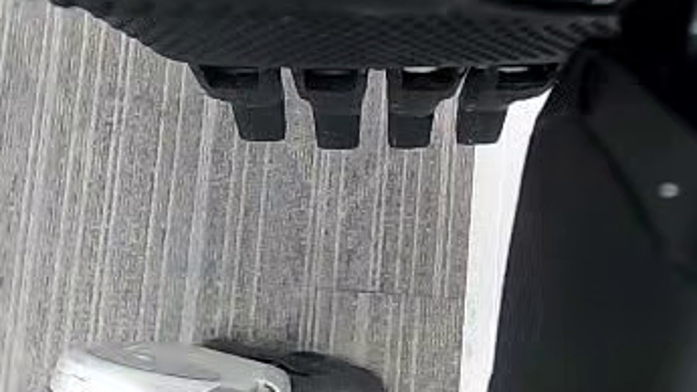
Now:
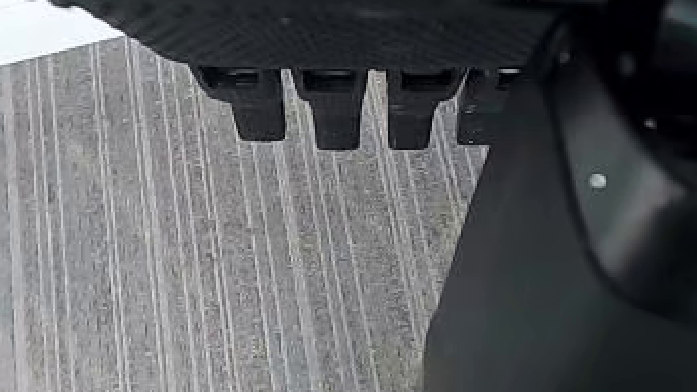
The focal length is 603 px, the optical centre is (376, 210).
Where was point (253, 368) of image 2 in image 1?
[127, 257]
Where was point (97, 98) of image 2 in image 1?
out of view
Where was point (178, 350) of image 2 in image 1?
[47, 215]
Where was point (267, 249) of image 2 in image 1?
[175, 139]
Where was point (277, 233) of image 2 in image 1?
[192, 125]
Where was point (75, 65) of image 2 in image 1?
out of view
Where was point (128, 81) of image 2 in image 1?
out of view
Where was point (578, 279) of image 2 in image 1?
on the gripper
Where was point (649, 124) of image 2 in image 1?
on the gripper
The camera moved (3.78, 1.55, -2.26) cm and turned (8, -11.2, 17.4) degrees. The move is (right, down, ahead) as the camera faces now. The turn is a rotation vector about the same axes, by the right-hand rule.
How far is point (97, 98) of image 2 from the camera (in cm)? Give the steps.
Same point in image 1: out of view, so can't triangulate
Depth ~ 69.4 cm
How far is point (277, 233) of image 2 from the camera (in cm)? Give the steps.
Same point in image 1: (192, 125)
Lens distortion: small
Without the rotation = (192, 125) rotated by (-8, 11.2, -17.4) degrees = (310, 249)
Parallax in x = 310 - 277 = 33 px
Pixels from centre = 310 - 376 = -66 px
Depth = (focal length * move right - pixels from centre * move ahead) / parallax = (603 * 3.78 - (-66) * (-2.26)) / 33 = (2279.34 - 149.16) / 33 = 2130.18 / 33 = 64.6 cm
